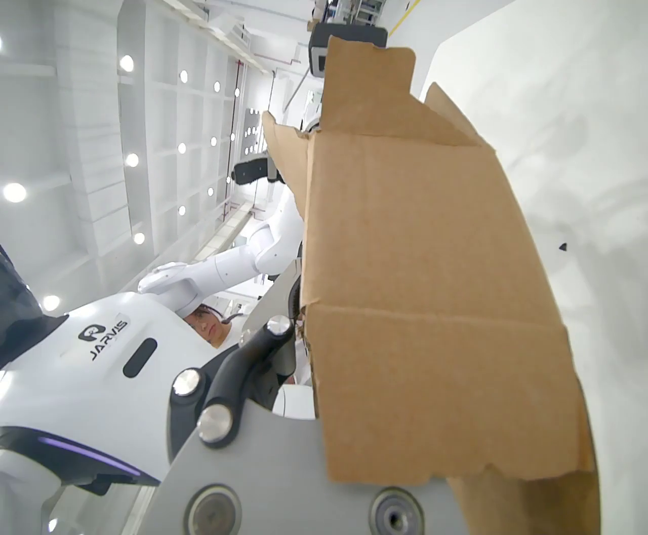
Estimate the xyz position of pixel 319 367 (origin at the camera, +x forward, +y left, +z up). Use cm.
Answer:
(5.3, -0.1, -2.5)

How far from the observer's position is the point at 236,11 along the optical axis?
417.5 cm

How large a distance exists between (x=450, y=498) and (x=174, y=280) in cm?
62.5

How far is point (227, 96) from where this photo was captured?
20.534ft

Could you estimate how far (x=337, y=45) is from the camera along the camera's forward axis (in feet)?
0.302

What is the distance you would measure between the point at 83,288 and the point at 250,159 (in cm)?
527.7

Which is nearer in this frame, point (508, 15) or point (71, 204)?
point (508, 15)

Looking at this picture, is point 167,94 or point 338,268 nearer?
point 338,268

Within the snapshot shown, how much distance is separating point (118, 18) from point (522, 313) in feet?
19.382

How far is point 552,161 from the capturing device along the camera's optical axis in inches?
8.97

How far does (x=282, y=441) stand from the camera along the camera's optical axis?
0.053 meters

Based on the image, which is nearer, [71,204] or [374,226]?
[374,226]

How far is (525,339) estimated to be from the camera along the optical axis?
2.20 inches

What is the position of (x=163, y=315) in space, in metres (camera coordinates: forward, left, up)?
(0.435, 0.282, -0.109)

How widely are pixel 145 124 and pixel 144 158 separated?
610 mm

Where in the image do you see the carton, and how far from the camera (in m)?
(430, 304), 0.060 m

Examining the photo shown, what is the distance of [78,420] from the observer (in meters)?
0.276

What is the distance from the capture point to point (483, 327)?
0.057 m
